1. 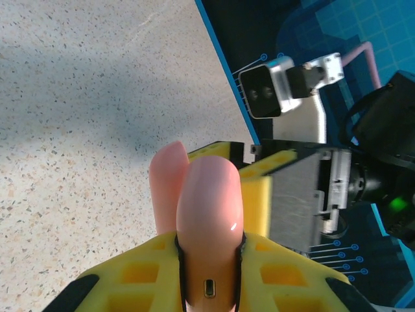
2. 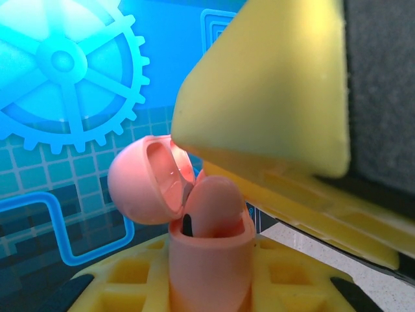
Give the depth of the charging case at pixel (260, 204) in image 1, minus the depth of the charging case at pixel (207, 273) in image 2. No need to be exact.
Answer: 0.07m.
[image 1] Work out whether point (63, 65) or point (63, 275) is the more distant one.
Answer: Point (63, 65).
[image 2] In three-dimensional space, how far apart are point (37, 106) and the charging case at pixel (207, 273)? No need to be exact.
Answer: 0.43m.
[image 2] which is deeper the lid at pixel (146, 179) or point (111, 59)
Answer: Point (111, 59).
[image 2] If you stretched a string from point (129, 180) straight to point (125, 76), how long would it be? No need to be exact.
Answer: 0.44m.
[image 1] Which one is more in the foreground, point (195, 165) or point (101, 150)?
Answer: Point (195, 165).
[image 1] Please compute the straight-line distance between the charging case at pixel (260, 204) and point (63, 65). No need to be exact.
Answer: 0.25m.
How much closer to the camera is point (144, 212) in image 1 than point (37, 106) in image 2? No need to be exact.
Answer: 0.09m.
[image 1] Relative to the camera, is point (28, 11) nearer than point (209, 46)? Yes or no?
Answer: Yes.
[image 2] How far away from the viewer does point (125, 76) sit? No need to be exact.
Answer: 0.45m.
